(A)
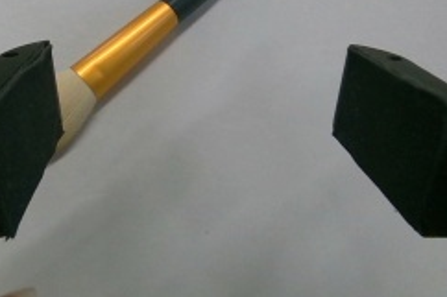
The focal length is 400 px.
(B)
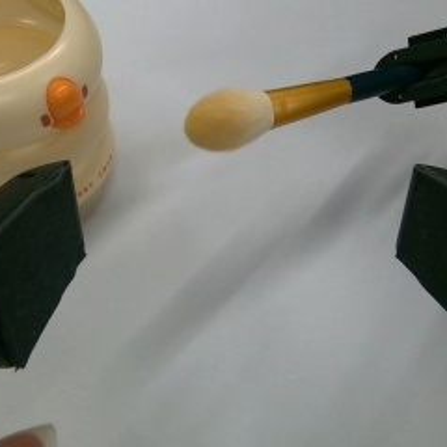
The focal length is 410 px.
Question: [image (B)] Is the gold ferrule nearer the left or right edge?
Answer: Right

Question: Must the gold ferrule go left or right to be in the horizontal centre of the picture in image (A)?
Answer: Right

